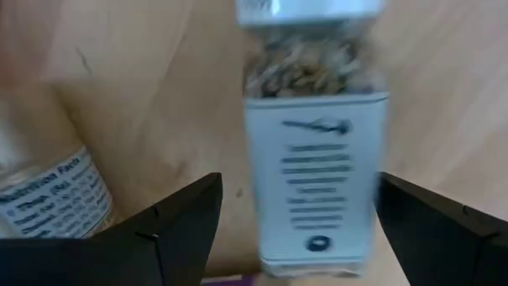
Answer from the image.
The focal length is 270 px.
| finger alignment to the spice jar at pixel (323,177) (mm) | right by 6, then up by 14 |
